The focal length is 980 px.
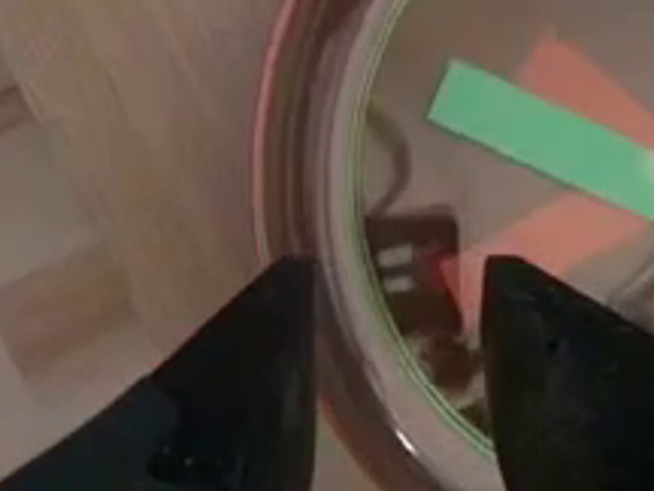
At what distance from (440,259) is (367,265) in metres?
0.014

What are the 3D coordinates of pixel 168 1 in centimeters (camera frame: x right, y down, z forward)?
(-2.8, -4.3, 16.9)

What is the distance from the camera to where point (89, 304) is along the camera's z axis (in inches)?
12.39

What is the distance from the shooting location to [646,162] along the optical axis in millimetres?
185

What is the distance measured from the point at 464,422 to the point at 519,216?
0.127 feet

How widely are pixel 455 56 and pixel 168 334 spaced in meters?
0.071

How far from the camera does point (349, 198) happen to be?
0.174m

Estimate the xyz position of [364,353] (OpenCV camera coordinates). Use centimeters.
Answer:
(0.7, 1.9, 17.7)

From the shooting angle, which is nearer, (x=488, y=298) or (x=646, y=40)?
(x=488, y=298)

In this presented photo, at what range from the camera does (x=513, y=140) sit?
0.589 ft

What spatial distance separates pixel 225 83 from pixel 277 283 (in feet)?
0.270

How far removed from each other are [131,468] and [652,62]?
0.149 meters

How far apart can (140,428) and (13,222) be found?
255 millimetres

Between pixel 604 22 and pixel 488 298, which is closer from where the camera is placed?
pixel 488 298

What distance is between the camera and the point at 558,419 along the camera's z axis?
8.2 cm

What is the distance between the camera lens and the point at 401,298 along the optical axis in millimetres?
179

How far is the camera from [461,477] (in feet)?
0.592

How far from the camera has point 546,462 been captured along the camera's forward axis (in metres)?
0.086

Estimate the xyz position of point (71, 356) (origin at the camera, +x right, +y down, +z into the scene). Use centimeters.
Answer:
(-8.1, 3.4, 31.5)

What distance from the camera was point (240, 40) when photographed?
0.564 feet
